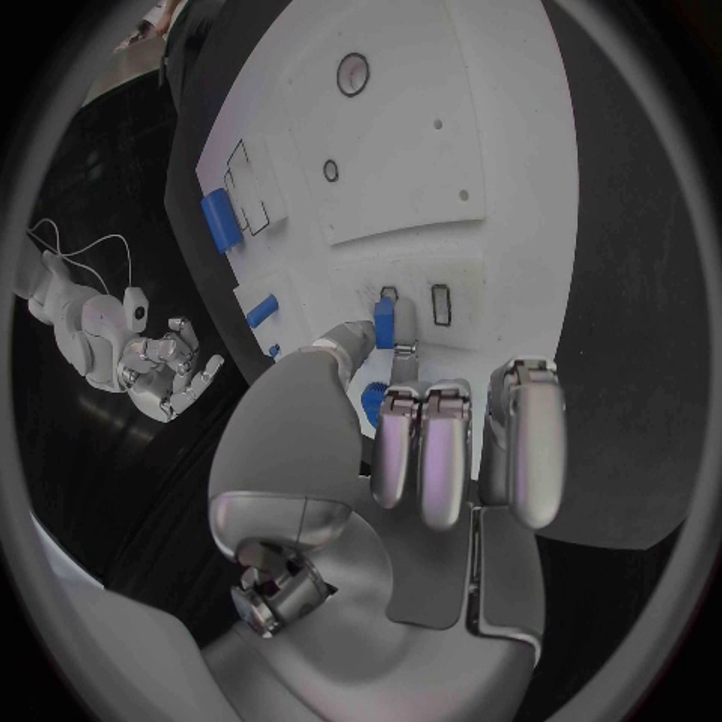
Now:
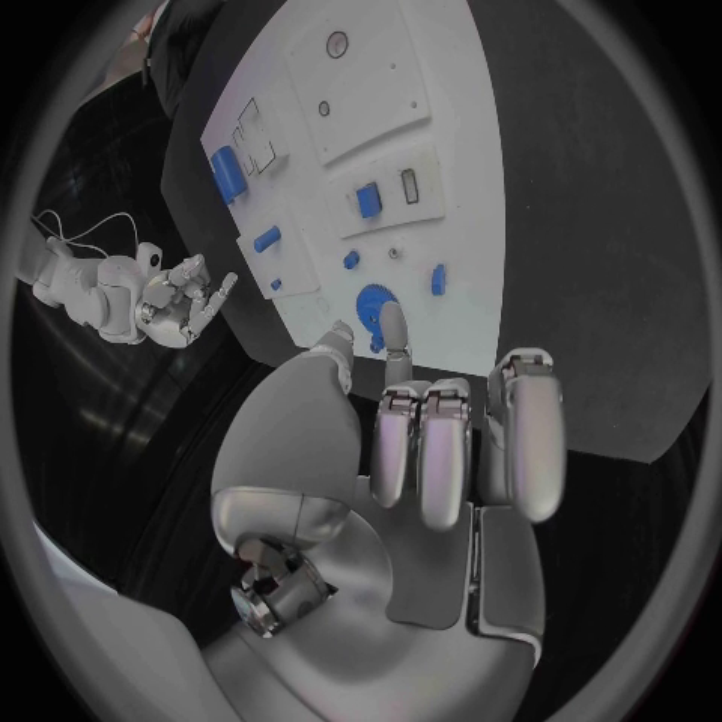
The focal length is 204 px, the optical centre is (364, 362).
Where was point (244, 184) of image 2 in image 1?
[239, 236]
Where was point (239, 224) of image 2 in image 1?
[237, 273]
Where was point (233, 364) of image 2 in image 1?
[235, 381]
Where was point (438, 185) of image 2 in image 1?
[479, 314]
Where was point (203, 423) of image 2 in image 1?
[201, 436]
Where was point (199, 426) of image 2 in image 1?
[196, 439]
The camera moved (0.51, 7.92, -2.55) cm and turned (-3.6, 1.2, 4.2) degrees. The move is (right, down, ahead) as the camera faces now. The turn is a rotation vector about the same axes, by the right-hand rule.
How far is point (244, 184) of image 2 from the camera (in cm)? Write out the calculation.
In image 1: (239, 236)
Lens distortion: too large to triangulate
Estimated depth ≈ 21.8 cm
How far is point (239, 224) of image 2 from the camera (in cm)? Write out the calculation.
In image 1: (237, 273)
Lens distortion: too large to triangulate
Estimated depth ≈ 28.1 cm
